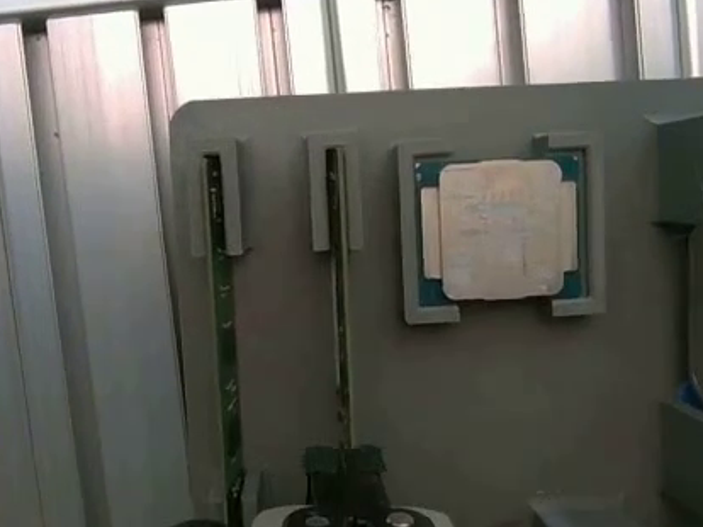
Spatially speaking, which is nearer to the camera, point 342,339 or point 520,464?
point 342,339

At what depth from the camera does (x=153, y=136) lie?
0.222 metres

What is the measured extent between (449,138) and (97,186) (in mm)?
119

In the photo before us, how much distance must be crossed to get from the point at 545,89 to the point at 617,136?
29 millimetres

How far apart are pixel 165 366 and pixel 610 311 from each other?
15.2 centimetres

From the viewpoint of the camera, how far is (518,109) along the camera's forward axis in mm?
224

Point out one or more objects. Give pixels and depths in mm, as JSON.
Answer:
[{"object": "processor", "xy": [498, 226], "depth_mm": 212}]

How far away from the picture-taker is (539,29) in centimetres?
22.8

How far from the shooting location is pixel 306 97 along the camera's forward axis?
0.219 metres

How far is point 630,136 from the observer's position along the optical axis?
0.228 meters

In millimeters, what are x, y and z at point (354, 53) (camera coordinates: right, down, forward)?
(1, -71, 224)

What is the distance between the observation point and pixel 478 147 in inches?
8.79

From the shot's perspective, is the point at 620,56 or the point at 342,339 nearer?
the point at 342,339

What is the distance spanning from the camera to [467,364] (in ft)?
0.751

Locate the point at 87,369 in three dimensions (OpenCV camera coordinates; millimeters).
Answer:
(-91, 37, 225)

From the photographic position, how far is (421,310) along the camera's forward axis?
0.708 feet

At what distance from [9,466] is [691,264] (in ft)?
0.788
